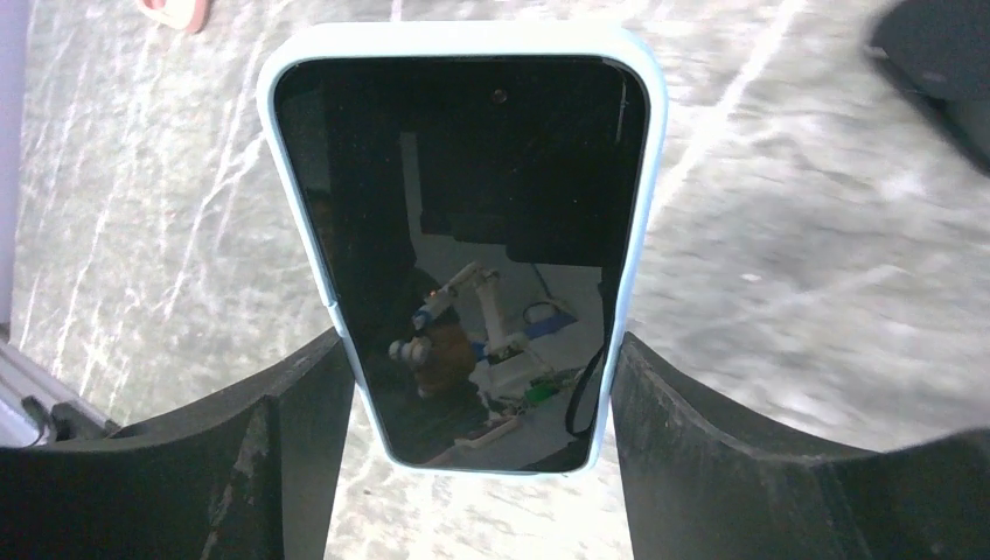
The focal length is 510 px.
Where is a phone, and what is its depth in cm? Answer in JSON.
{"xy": [465, 133], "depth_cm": 9.5}
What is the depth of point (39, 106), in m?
0.51
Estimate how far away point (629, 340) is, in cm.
12.9
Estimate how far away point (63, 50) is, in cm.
48.2
